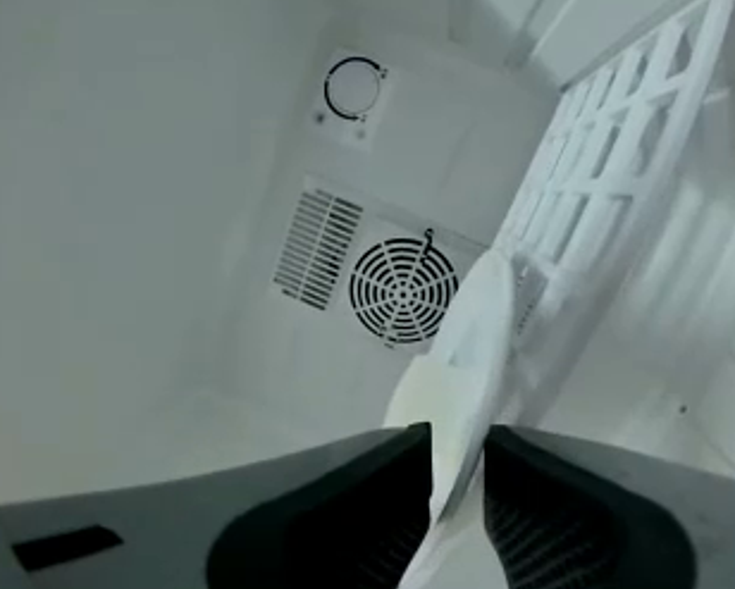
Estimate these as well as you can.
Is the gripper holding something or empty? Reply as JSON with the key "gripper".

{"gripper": "holding"}

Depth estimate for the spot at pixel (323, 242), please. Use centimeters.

26.9

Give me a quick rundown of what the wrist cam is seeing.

The camera is looking into a pale, box-like interior with vents and a round dial on the far wall, and a white grid-like rack on the right. Two black gripper fingers come in from the bottom, with a thin white object between them.

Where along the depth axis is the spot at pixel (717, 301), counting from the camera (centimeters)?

20.2

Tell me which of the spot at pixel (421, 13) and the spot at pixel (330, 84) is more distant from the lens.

spot at pixel (330, 84)

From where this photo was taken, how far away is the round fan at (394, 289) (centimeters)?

26.7

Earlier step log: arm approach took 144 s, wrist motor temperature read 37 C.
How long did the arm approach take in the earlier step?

The arm approach took 144 s.

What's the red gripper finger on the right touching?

The fingers are black, not red.

